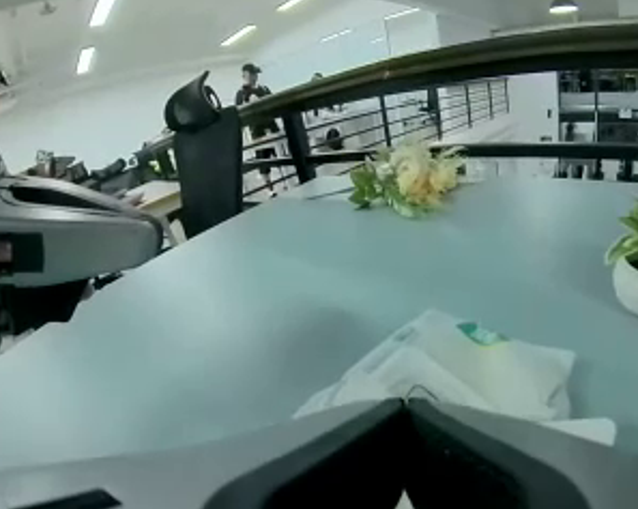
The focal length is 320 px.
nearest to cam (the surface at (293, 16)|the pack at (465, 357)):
the pack at (465, 357)
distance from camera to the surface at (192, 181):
50.0in
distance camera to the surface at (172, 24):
187.8in
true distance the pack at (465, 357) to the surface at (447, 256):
7.3in
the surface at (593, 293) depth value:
8.0in
